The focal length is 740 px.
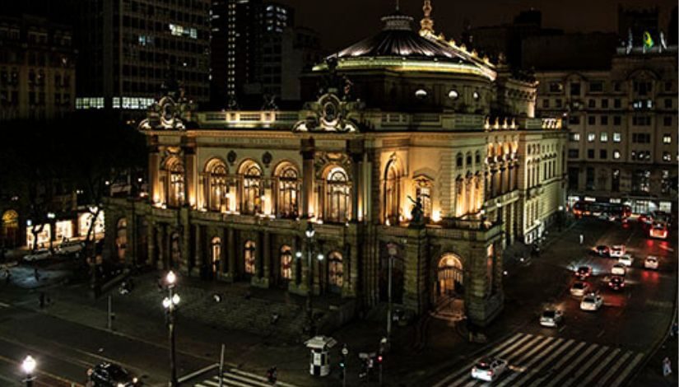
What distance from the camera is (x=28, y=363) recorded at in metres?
40.3

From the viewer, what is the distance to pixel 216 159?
7738cm

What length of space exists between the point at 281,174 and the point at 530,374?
31138 mm

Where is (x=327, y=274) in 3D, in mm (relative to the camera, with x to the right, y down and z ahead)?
(-1166, 7657, 70125)

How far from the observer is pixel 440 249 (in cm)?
6656

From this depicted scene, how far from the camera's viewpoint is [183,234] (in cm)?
7881

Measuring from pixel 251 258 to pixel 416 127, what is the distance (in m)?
21.3

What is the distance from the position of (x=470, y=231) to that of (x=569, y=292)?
18296 mm

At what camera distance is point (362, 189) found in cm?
6744

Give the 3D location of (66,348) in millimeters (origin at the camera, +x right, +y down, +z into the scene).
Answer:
(-22047, 12518, 59906)

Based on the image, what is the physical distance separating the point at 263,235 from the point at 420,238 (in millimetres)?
16514

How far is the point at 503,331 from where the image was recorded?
6391cm

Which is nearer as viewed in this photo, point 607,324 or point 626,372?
point 626,372

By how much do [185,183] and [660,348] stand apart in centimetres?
4830

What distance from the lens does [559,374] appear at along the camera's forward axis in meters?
53.8

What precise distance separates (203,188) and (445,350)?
32656 millimetres

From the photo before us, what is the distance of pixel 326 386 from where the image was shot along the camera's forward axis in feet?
169

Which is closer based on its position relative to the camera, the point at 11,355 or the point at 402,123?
the point at 11,355

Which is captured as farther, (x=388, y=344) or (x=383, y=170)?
(x=383, y=170)

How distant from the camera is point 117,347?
60.3 meters

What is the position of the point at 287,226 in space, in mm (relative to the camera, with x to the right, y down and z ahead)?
(-4950, 3182, 70875)
